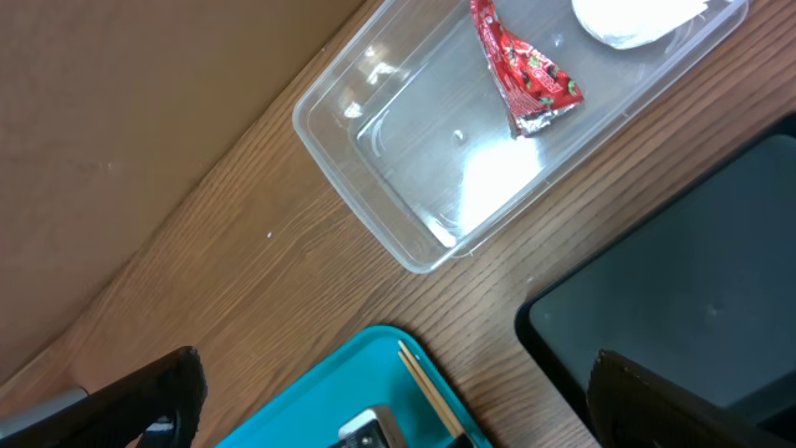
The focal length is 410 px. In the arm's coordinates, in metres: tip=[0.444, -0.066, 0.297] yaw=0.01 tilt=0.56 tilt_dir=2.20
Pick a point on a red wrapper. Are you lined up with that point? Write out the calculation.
Red wrapper: at (540, 92)
Going straight down, the gripper lands at: (506, 264)
Offset right in the image ≈ 0.032 m
Offset up in the image ≈ 0.157 m
Image right, in the arm's axes = (cos(yaw), sin(yaw)) = (cos(0.01), sin(0.01)) = (1.000, 0.010)
Image up, in the arm's axes = (-sin(yaw), cos(yaw)) = (-0.010, 1.000)
Move = offset right × image right + offset up × image up = 0.032 × (1.000, 0.010) + 0.157 × (-0.010, 1.000) = (0.030, 0.157) m
Goal = tip + move = (0.444, -0.066) + (0.030, 0.157) = (0.474, 0.091) m
Length of the move = √(0.030² + 0.157²) = 0.160 m
Lined up (within 0.02 m)? 0.160 ≥ 0.02, so no
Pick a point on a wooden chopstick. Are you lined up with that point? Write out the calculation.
Wooden chopstick: at (432, 393)
Going straight down, the gripper lands at: (506, 264)
Offset right in the image ≈ -0.070 m
Offset up in the image ≈ -0.131 m
Image right, in the arm's axes = (cos(yaw), sin(yaw)) = (cos(0.01), sin(0.01)) = (1.000, 0.010)
Image up, in the arm's axes = (-sin(yaw), cos(yaw)) = (-0.010, 1.000)
Move = offset right × image right + offset up × image up = -0.070 × (1.000, 0.010) + (-0.131) × (-0.010, 1.000) = (-0.069, -0.132) m
Goal = tip + move = (0.444, -0.066) + (-0.069, -0.132) = (0.375, -0.198) m
Length of the move = √((-0.069)² + (-0.132)²) = 0.149 m
Lined up (within 0.02 m)? 0.149 ≥ 0.02, so no
